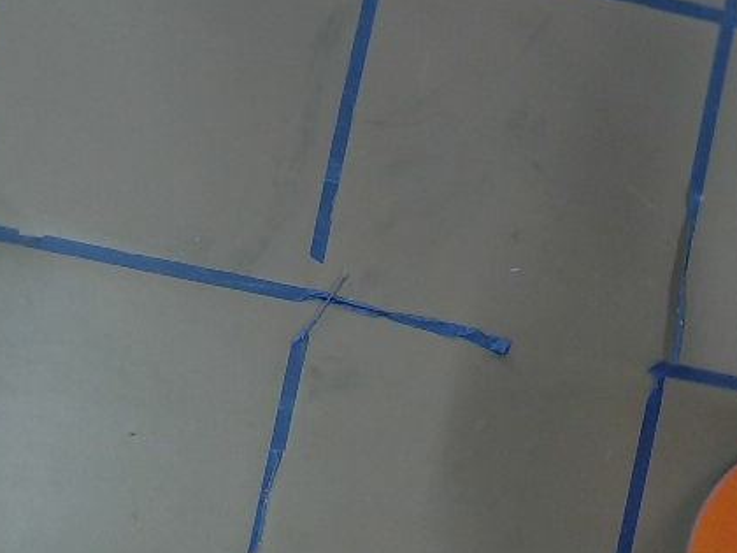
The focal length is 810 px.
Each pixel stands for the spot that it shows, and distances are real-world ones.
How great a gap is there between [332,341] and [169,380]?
109 millimetres

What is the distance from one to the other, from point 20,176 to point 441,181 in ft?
0.900

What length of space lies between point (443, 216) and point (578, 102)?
0.389 ft

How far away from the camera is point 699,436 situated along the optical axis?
21.48 inches

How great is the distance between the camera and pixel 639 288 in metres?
0.547

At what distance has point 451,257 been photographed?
1.773ft

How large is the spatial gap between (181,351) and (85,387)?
2.61 inches

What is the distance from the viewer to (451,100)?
544 millimetres

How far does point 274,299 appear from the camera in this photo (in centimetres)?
53.1

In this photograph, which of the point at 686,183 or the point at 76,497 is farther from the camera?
the point at 686,183

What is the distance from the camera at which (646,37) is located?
0.554 meters

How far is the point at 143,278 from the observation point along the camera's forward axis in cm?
52.6

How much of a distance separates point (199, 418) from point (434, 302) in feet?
0.565

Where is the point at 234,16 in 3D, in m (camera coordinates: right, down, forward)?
(-0.088, -0.170, 0.537)

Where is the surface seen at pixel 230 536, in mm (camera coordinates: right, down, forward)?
(-90, 170, 523)

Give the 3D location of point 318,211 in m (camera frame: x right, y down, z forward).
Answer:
(-0.033, -0.043, 0.536)

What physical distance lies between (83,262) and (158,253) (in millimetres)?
49

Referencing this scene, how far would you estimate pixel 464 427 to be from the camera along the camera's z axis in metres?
0.536

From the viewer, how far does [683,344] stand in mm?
548
